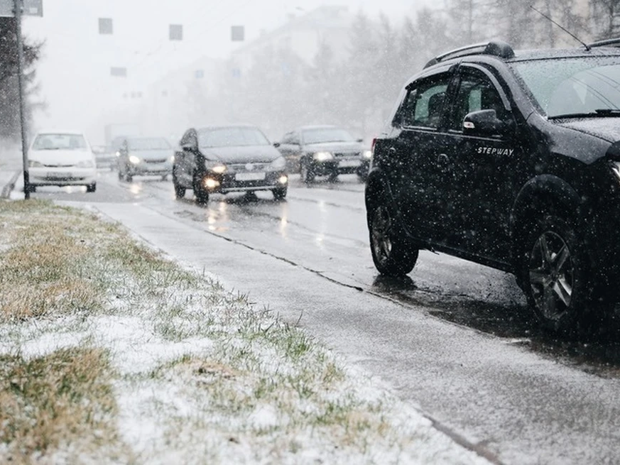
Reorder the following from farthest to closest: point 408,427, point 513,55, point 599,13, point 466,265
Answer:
point 599,13, point 466,265, point 513,55, point 408,427

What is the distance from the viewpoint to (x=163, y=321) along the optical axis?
546 centimetres

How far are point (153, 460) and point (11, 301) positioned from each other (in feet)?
10.1

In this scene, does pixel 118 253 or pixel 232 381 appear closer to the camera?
pixel 232 381

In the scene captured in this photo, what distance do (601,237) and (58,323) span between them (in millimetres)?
3156

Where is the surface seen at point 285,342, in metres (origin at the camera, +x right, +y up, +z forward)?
(-0.13, -0.61, 4.98)

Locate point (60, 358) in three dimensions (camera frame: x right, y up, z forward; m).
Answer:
(-1.18, -0.59, 4.21)

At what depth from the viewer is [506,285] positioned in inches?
299

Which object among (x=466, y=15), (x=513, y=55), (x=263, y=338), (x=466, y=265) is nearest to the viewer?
(x=263, y=338)

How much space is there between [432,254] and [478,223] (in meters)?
3.29

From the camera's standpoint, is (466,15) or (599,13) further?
(466,15)

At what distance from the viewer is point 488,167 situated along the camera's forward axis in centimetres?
605

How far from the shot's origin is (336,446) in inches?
131

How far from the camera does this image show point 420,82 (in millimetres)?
7596

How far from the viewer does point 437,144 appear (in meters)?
6.80

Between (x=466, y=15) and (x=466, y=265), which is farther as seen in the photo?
(x=466, y=15)

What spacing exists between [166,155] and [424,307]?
25645mm

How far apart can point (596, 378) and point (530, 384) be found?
1.23 ft

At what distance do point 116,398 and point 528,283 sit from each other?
2991 mm

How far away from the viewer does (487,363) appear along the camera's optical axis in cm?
483

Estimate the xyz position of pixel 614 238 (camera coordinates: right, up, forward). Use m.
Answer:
(1.65, -0.03, 4.83)

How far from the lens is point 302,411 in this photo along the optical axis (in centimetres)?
370

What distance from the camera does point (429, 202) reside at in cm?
695
